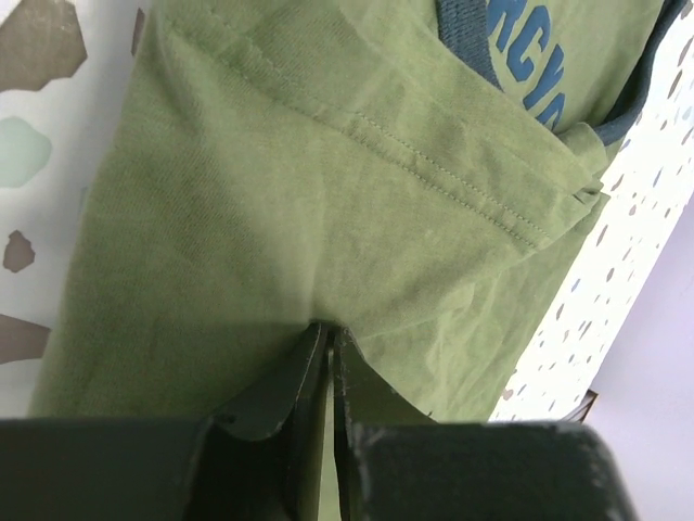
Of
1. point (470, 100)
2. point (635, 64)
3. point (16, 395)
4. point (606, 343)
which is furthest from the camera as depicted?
point (606, 343)

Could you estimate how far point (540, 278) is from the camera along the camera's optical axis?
230 millimetres

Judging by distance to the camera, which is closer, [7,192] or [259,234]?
[7,192]

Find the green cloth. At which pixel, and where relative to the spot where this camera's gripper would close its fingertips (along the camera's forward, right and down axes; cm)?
[325,217], offset (-2.6, 0.0, -3.8)

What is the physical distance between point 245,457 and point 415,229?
0.354 feet

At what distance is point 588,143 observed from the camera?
0.180 metres

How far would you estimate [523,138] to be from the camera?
0.465 feet

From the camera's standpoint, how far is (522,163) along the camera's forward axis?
0.475 ft

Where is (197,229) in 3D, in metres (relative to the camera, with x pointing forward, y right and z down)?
(0.096, -0.036, -0.008)

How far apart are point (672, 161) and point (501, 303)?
1.024 feet

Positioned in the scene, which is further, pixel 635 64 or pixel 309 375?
pixel 635 64

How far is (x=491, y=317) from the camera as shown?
22.0 centimetres

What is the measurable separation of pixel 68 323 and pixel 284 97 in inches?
2.72

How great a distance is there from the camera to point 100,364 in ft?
0.312

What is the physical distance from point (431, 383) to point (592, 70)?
6.65 inches

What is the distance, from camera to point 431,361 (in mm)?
174

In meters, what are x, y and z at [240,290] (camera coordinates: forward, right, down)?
(0.108, -0.029, 0.007)

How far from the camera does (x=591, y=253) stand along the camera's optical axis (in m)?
0.347
